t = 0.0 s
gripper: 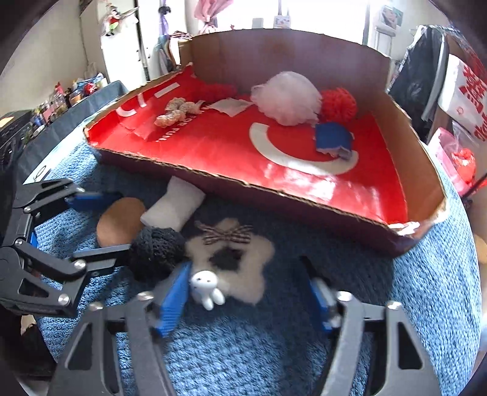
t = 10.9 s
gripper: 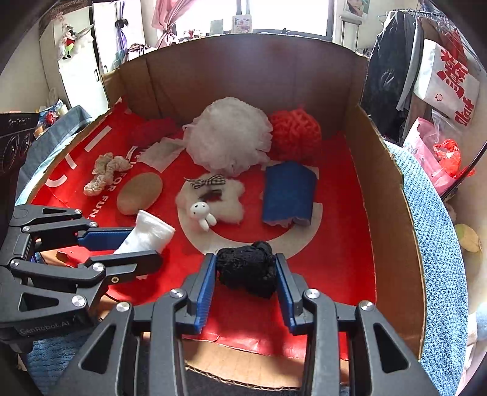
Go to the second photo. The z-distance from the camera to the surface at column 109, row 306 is 3.6 inches.
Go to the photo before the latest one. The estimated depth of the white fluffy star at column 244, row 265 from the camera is 4.6 inches.
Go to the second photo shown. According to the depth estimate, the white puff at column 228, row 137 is 6.0 inches from the camera.
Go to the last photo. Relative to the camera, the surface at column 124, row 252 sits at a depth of 4.4 inches.
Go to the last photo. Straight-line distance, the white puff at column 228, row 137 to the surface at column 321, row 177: 4.2 inches.
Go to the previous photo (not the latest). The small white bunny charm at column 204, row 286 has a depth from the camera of 3.8 inches.
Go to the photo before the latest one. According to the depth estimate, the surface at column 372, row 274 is 4.2 inches from the camera.
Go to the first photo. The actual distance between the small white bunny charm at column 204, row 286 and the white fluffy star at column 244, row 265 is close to 1.2 inches.
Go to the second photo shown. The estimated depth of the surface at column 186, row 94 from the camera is 8.5 inches.
